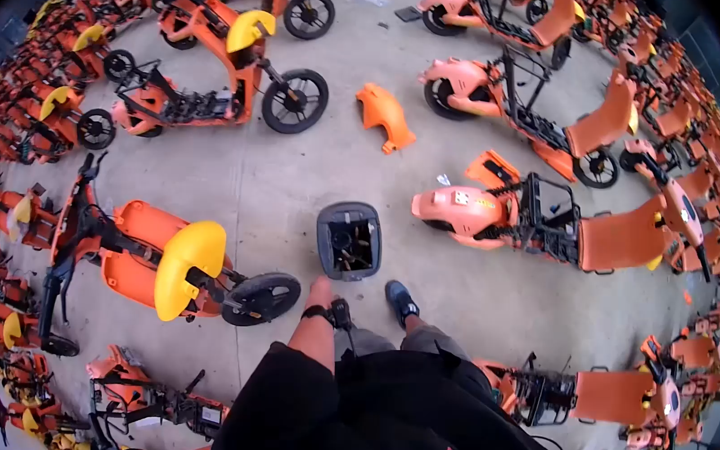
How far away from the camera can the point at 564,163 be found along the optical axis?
4.365ft

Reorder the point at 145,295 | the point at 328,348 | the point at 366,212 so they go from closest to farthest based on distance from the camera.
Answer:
the point at 328,348
the point at 145,295
the point at 366,212

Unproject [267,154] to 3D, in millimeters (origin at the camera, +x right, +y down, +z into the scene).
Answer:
(-508, -395, 1440)

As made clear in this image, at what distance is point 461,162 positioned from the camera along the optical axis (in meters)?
1.49

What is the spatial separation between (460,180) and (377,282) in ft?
2.35

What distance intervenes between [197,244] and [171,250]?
7.8 centimetres

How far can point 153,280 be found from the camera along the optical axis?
1.904ft

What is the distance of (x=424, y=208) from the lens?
3.711ft

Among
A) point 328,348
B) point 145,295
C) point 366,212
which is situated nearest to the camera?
point 328,348

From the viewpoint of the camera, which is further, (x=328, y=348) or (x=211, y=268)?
(x=211, y=268)

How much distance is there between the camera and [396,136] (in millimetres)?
1389

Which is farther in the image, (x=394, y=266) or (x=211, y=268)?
(x=394, y=266)

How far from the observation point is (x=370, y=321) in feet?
4.13

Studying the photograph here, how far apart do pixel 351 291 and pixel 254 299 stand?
0.48 meters

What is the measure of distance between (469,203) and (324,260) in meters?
0.61

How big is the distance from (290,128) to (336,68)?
1.653 ft

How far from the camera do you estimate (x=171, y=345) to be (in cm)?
113.3

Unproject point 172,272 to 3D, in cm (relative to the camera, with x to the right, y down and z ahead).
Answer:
(-48.8, 11.6, 59.3)

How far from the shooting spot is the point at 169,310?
600mm

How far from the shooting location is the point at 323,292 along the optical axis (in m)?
0.61

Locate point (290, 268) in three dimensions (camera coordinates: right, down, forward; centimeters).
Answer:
(-34.4, 21.2, 132.8)

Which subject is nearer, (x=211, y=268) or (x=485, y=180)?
(x=211, y=268)

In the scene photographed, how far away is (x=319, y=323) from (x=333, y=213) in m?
0.61
